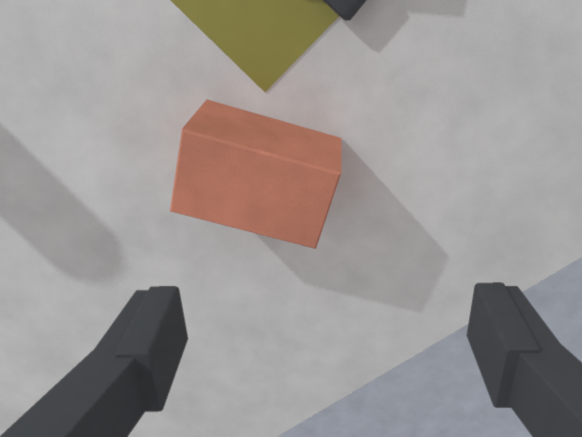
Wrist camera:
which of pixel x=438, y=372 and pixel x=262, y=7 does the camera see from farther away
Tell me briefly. Pixel x=438, y=372 lies farther out.
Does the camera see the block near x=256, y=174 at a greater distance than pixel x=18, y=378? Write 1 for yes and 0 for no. 0
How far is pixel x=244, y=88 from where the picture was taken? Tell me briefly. Somewhere near 32.1cm.
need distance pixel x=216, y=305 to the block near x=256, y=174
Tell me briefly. I'd say 16.6cm.
